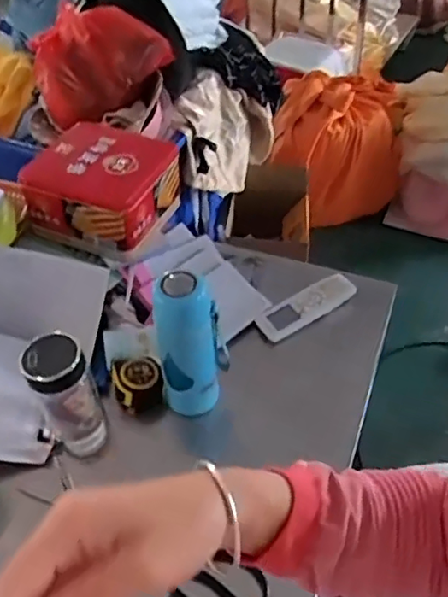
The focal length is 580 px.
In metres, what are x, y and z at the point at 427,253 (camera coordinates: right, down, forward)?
(0.734, -0.163, 2.066)

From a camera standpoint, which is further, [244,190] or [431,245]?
[431,245]

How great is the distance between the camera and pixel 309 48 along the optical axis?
259.0 centimetres

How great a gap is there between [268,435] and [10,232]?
1.610 feet

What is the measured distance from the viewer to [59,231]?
88.6 cm

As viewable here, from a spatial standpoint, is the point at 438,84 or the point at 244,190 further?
the point at 438,84

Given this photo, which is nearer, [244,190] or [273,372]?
[273,372]

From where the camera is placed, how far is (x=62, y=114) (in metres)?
1.16

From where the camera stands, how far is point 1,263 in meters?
0.78

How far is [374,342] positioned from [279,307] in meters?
0.15

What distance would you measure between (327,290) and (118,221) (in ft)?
1.08

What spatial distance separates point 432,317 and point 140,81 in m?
1.20

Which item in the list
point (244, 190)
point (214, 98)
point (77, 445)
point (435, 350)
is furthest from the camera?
point (435, 350)

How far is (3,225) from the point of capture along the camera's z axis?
0.86m

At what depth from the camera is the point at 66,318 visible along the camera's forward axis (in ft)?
2.65

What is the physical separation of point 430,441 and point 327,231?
88.6cm

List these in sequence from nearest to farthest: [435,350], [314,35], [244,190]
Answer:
[244,190] < [435,350] < [314,35]

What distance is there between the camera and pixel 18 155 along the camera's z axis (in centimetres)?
128.3

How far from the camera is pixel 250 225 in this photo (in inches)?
65.87

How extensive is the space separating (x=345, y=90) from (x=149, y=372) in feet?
5.04

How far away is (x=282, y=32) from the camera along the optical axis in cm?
247.3

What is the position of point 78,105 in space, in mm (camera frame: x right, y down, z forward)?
(-283, -375, 1125)

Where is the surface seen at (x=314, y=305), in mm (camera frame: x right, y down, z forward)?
(136, 10, 868)
